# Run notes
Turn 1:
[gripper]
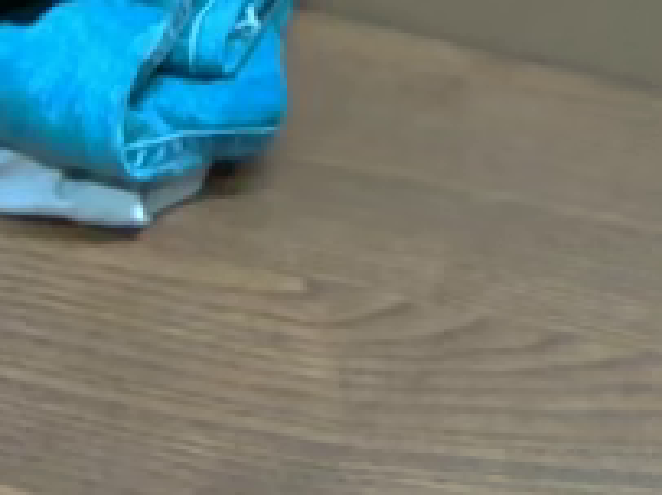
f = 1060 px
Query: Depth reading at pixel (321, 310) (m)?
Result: It's roughly 0.393 m from the lens.
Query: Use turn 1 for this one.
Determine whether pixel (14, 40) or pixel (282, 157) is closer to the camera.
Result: The nearer one is pixel (14, 40).
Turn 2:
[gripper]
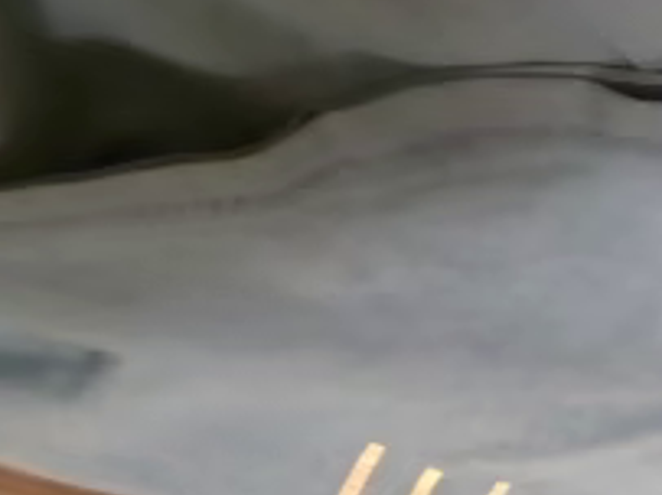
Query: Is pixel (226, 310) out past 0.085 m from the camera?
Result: Yes
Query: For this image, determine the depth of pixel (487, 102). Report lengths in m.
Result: Its depth is about 0.176 m.
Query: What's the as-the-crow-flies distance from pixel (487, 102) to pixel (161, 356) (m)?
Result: The distance is about 0.075 m.
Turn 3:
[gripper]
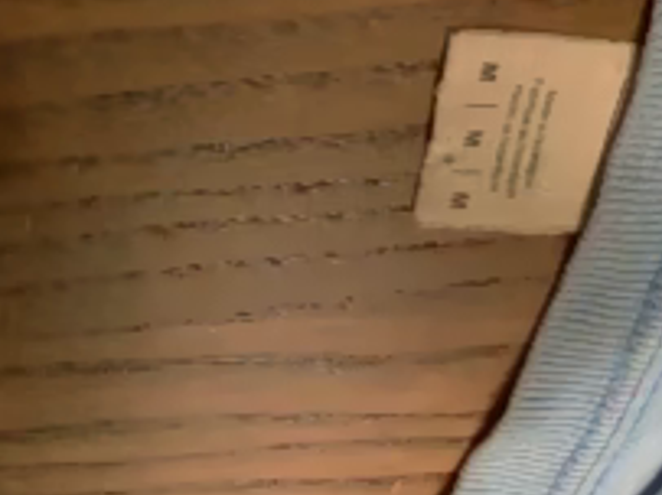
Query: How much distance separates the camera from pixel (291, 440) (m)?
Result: 0.152 m or so.
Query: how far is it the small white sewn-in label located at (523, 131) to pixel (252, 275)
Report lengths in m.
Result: Approximately 0.038 m.
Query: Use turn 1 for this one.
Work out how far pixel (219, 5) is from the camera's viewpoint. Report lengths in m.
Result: Around 0.462 m.
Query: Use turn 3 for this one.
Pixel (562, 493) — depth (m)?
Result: 0.163 m, roughly.
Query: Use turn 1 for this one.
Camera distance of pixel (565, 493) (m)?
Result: It's roughly 0.328 m from the lens.
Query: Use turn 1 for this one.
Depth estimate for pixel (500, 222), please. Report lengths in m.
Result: 0.455 m, roughly.
